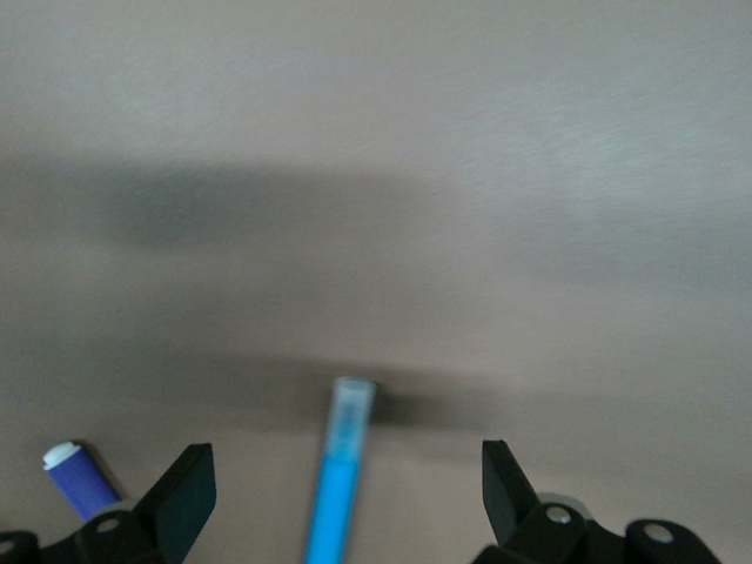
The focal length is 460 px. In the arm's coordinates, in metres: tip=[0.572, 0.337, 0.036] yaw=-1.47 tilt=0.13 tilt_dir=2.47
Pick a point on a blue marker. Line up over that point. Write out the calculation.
Blue marker: pixel (354, 394)
Where the gripper would land: (360, 404)
Gap right in the image ≈ -0.003 m
Gap up in the image ≈ 0.004 m
Image right, in the arm's axes = (cos(yaw), sin(yaw)) = (cos(-1.47), sin(-1.47)) = (0.101, -0.995)
Image up, in the arm's axes = (-sin(yaw), cos(yaw)) = (0.995, 0.101)
Move = gap right · image right + gap up · image up = -0.003 · (0.101, -0.995) + 0.004 · (0.995, 0.101) = (0.004, 0.003) m
Goal = tip + move = (0.572, 0.337) + (0.004, 0.003) = (0.576, 0.340) m
Length of the move = √(0.004² + 0.003²) = 0.005 m
Already lined up (within 0.02 m)? 0.005 < 0.02, so yes
